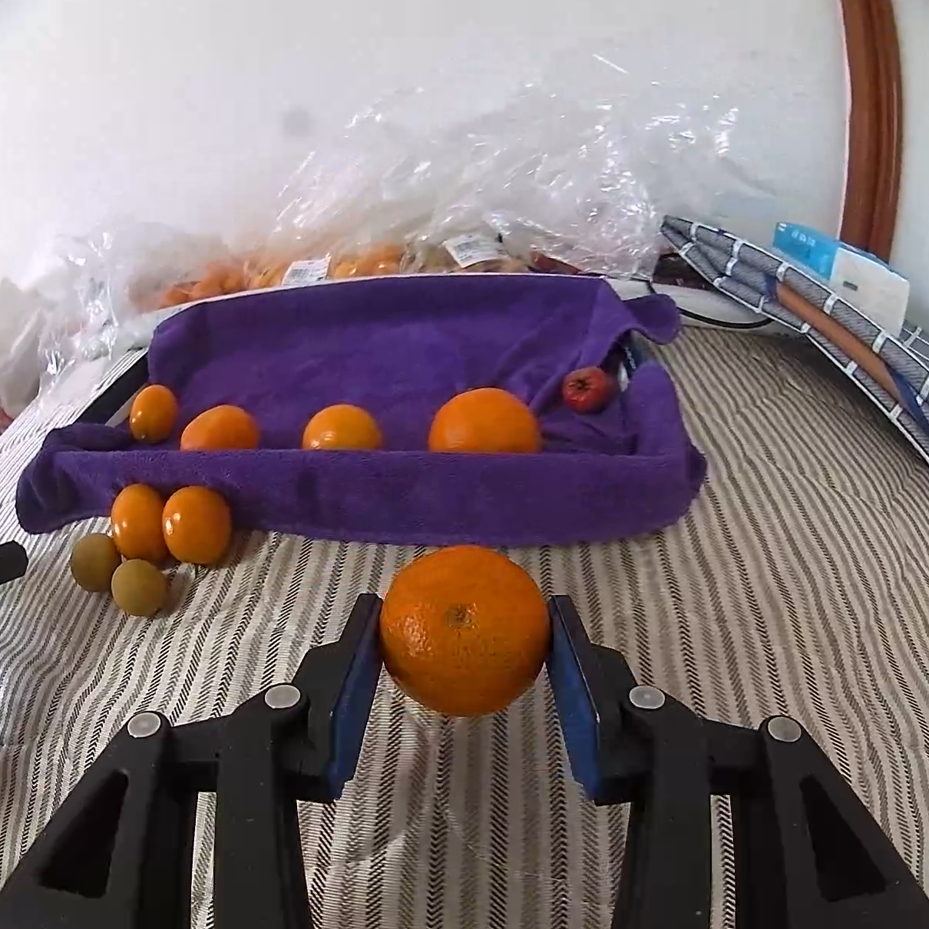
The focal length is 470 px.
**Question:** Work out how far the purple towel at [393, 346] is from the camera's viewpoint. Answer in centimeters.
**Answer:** Approximately 29.9 centimeters.

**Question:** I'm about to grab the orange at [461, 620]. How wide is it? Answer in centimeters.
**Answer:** I'd estimate 3.9 centimeters.

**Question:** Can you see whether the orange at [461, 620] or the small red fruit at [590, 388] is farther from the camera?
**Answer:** Looks like the small red fruit.

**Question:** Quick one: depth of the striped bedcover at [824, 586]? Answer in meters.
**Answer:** That's 0.150 meters.

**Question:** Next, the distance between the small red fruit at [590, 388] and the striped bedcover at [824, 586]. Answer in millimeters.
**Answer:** It comes to 141 millimeters.

